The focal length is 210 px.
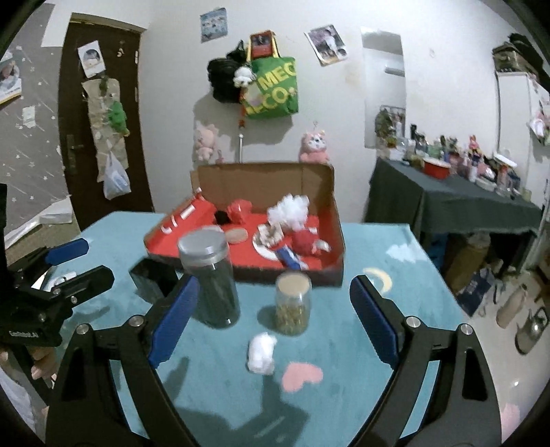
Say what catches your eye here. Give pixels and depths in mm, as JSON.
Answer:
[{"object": "tall jar", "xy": [209, 275], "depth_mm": 212}, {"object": "cotton wad", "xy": [262, 352], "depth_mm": 205}, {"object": "knitted ball", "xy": [304, 240], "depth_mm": 389}, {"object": "tabletop", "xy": [422, 292], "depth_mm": 275}, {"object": "small jar", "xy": [292, 302], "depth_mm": 215}, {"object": "pompom", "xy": [292, 209], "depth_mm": 449}]

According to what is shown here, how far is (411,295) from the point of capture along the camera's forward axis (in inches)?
10.84

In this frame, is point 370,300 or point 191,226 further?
point 191,226

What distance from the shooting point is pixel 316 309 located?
0.28 metres

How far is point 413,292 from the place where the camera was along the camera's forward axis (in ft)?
0.92

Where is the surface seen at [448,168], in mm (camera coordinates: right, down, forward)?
(926, -269, 811)

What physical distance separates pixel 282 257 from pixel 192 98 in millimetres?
1450

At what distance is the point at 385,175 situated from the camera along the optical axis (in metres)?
1.10

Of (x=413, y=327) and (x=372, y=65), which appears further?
(x=372, y=65)

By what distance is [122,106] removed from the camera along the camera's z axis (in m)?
1.17

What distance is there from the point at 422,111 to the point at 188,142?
170.8 cm

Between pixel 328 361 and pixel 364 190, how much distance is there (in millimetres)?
1361

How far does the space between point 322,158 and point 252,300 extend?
1140 millimetres

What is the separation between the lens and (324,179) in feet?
1.63

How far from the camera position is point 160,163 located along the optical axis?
5.135 ft

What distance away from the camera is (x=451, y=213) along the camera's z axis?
25.92 inches

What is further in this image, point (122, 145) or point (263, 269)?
point (122, 145)

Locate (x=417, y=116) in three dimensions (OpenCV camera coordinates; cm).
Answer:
(97.5, -69.8, 106.4)
